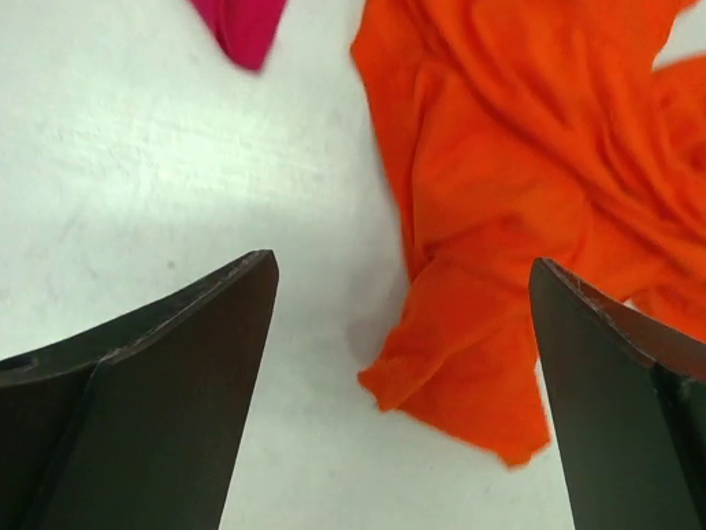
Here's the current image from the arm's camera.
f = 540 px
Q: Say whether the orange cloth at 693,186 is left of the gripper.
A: no
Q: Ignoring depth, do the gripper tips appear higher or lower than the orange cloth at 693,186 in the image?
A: lower
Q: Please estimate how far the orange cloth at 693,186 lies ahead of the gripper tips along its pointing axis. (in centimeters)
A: 12.7
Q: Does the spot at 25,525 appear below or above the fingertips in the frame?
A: below
